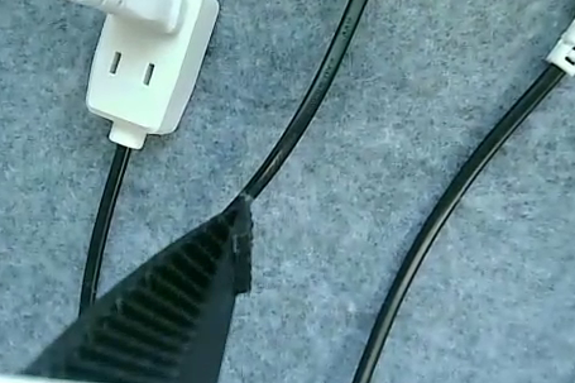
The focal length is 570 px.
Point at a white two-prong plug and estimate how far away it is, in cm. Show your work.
Position in the image: (161, 18)
Opposite edges: (92, 62), (209, 41)
Apparent span = sqrt((209 - 92)^2 + (62 - 41)^2) = 119 px
True span: about 3.7 cm
Depth = focal length * true span / apparent span = 570 * 3.7 / 119 = 17.7 cm
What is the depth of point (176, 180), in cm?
19.2
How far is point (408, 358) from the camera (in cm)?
18.3
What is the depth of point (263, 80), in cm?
18.8
